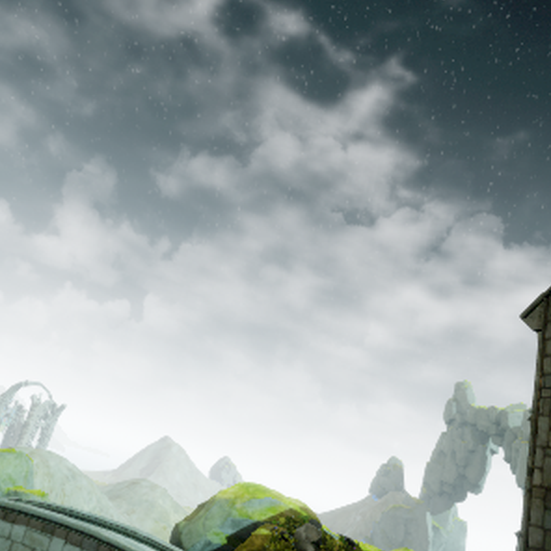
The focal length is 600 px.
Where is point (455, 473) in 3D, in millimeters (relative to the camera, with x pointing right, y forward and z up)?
(22936, 79227, -25016)

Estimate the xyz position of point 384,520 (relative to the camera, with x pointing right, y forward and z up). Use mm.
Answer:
(13414, 77000, -29987)

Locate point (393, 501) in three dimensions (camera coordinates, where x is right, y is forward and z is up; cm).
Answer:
(1570, 8280, -2983)

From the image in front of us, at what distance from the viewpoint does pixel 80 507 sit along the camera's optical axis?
60.9 m

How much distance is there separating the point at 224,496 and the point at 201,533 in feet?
6.79

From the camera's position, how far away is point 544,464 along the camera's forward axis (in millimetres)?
12256

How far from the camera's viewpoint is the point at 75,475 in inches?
2466

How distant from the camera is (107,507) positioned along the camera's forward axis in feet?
207

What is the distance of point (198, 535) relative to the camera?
2680cm

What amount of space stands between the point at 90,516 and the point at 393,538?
59513 millimetres

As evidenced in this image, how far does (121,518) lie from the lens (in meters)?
63.7

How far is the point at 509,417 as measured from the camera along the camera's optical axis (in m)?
74.1

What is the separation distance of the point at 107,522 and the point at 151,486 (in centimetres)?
5108

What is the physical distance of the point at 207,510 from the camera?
1092 inches

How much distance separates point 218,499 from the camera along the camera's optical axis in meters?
28.1
